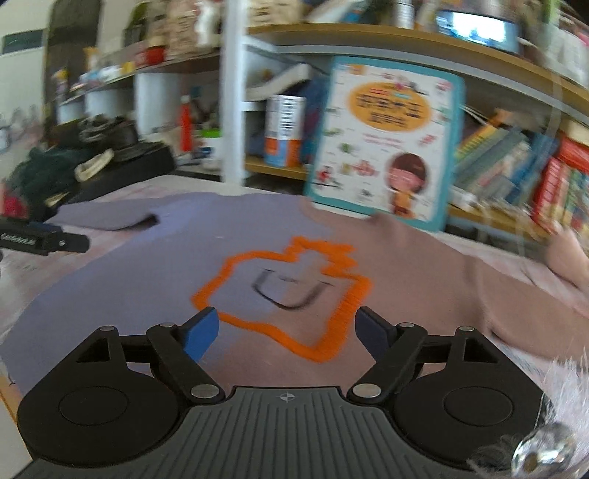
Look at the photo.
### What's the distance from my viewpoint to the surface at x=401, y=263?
About 11.6 inches

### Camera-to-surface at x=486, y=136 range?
About 14.5 inches

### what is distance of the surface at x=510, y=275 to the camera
About 11.3 inches

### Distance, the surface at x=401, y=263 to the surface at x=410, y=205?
About 6.2 inches

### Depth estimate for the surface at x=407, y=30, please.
About 12.0 inches

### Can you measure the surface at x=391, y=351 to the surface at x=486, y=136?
About 19.6 inches

